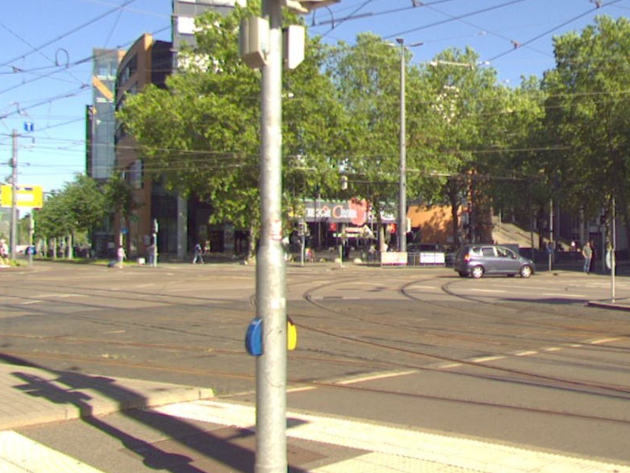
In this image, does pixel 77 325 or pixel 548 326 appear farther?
pixel 77 325

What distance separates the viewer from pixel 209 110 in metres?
60.2

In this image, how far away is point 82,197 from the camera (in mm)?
78269

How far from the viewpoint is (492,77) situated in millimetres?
75359

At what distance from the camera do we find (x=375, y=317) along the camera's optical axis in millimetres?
16407

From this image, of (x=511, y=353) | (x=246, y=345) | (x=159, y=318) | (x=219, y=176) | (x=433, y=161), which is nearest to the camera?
(x=511, y=353)

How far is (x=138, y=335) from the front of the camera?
13713mm

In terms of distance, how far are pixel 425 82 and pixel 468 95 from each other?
17.7 feet

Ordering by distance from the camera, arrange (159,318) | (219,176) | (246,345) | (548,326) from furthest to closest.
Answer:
(219,176), (159,318), (548,326), (246,345)

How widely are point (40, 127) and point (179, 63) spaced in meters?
37.2

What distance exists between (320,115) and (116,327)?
159 feet

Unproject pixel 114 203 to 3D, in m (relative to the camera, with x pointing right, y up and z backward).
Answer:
(-15.85, 2.63, -68.04)

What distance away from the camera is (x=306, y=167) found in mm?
65076

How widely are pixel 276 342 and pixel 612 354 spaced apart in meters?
4.98

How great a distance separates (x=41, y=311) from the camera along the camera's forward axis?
19.5 meters

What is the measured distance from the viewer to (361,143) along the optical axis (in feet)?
218

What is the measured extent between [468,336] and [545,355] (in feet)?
7.71

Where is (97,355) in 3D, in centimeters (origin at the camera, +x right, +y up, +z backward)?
(-281, -153, -1119)

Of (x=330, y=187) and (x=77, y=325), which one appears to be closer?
(x=77, y=325)

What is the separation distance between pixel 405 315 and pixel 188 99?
147 feet

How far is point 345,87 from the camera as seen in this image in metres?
68.3

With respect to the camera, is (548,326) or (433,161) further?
(433,161)

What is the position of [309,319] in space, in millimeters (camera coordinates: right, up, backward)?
(-49, -1625, -16238)
